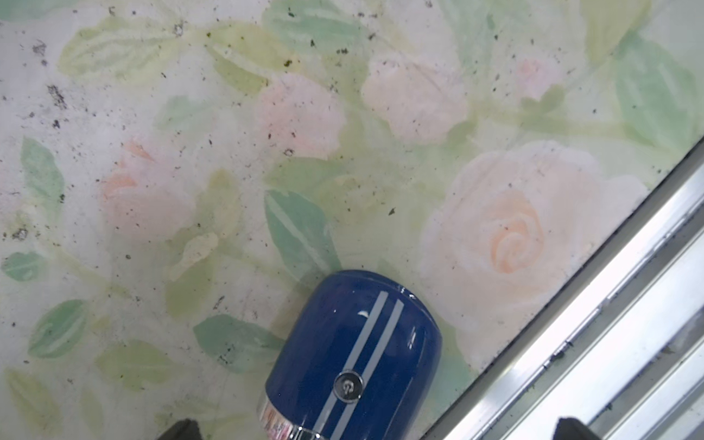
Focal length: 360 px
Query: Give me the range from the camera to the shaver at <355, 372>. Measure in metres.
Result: 0.119 m
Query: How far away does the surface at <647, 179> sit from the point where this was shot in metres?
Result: 0.134 m
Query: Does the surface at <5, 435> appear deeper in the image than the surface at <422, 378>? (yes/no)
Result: Yes
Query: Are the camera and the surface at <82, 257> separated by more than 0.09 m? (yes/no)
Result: Yes
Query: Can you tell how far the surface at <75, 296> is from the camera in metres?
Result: 0.175 m
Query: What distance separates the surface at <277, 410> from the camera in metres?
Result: 0.124 m
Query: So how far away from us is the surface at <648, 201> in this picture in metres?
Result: 0.137 m
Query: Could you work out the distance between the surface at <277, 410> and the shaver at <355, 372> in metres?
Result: 0.030 m
